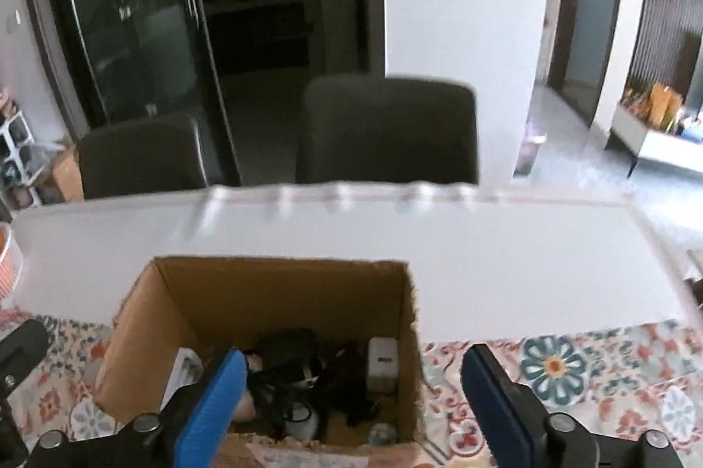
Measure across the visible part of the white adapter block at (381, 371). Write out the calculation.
Physical span ≈ 5.5 cm
Edge pixels: (381, 393), (383, 337)
Span in pixels = √((383 - 381)² + (393 - 337)²) = 56 px
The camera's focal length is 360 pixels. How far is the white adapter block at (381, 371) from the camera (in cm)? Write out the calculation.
Depth = focal length · physical span / span in pixels = 360 · 5.5 / 56 = 35.4 cm
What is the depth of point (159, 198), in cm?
61.9
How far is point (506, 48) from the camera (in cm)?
111.7
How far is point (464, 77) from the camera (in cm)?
122.9
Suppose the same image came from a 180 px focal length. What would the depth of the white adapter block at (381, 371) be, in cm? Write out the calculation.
Depth = focal length · physical span / span in pixels = 180 · 5.5 / 56 = 17.7 cm
